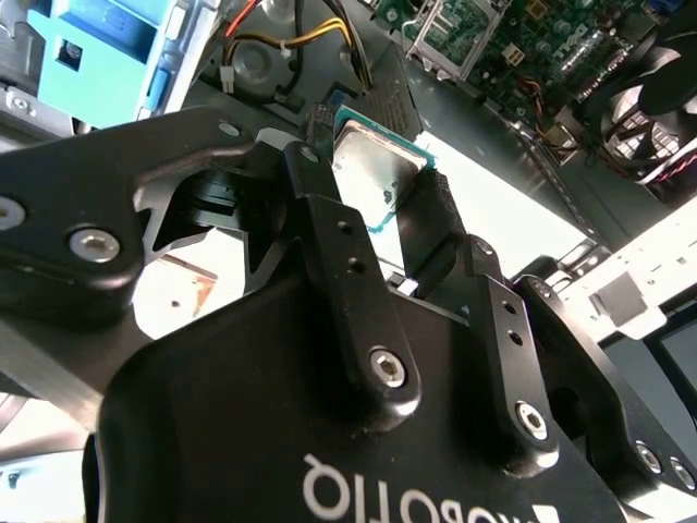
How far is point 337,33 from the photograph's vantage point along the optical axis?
1.048ft

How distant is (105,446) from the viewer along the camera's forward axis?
57mm

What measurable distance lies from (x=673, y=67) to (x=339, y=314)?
0.933 ft

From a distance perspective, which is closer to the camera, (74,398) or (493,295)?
(74,398)

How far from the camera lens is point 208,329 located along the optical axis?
0.068 m

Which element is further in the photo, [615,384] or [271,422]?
[615,384]

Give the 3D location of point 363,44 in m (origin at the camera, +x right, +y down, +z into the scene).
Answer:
(0.013, -0.162, 0.323)

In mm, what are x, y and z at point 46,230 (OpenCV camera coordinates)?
(-46, -4, 65)

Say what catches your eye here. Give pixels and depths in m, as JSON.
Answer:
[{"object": "cpu", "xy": [376, 163], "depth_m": 0.149}]

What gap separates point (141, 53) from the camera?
0.583 feet

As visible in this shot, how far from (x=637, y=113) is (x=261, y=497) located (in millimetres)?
311

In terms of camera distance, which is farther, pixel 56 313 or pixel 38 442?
pixel 38 442

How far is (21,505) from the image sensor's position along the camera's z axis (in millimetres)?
349

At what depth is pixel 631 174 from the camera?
24.0cm

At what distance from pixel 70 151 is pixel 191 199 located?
3.2cm

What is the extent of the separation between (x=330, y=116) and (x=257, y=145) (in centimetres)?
3.3

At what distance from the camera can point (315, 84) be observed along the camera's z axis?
0.345m

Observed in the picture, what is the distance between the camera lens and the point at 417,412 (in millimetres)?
75
